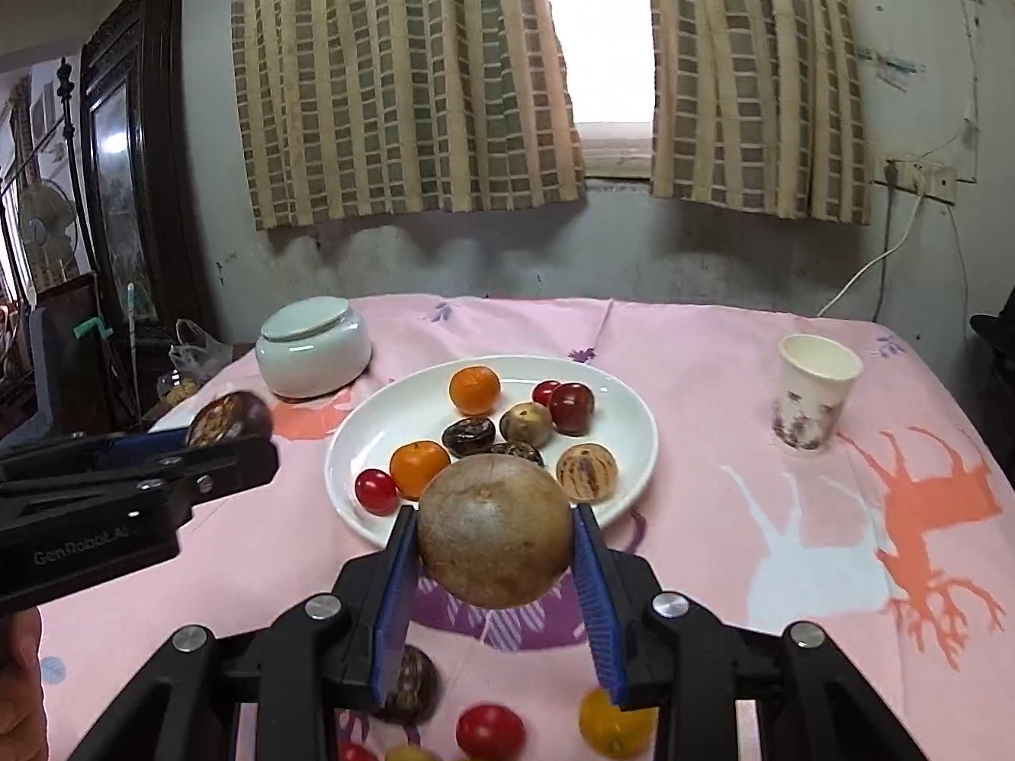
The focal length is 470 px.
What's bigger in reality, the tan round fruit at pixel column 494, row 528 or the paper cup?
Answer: The paper cup
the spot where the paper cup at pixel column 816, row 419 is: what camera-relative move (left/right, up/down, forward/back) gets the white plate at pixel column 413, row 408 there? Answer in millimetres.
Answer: 323 millimeters to the right, then 7 millimeters down, then 135 millimeters back
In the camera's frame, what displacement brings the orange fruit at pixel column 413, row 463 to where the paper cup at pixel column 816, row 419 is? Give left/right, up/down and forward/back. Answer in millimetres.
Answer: 303 millimeters to the right, then 31 millimeters up, then 26 millimeters back
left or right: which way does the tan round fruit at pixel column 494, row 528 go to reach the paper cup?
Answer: Right
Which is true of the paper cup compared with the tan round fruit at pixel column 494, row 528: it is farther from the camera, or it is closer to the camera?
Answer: Farther
